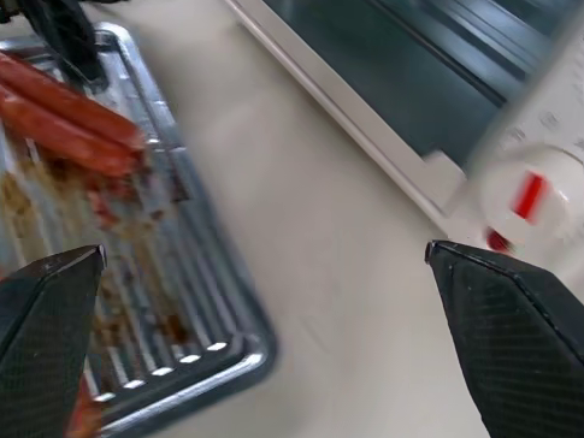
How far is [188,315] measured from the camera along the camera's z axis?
0.760ft

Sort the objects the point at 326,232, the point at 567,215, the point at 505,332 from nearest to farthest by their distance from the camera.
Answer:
the point at 505,332 → the point at 567,215 → the point at 326,232

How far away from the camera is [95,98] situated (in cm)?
29.6

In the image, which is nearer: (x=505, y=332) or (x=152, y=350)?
(x=505, y=332)

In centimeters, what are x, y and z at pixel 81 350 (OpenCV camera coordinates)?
(-3.9, 2.4, 8.4)

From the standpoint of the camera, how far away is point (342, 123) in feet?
0.968

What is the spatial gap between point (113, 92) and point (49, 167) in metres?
0.070

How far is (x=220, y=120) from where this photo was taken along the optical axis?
0.327 metres

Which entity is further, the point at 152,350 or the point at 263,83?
the point at 263,83

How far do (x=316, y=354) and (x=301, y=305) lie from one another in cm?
2.7

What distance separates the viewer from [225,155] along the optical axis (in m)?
0.310

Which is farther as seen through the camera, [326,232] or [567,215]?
[326,232]

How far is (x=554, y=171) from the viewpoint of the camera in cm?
20.9

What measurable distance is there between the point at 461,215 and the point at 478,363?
0.180 metres

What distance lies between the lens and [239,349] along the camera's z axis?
0.226 meters

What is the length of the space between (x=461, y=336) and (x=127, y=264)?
7.50 inches

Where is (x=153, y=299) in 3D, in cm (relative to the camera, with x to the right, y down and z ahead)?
(-6.9, 4.0, 23.3)

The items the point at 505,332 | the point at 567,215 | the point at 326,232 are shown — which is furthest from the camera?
the point at 326,232

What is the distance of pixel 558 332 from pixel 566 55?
0.165m

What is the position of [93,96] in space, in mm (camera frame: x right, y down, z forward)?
(-128, -79, 296)

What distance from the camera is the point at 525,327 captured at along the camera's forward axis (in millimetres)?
73

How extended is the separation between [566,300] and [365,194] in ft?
0.766

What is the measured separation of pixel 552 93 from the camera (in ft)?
0.663
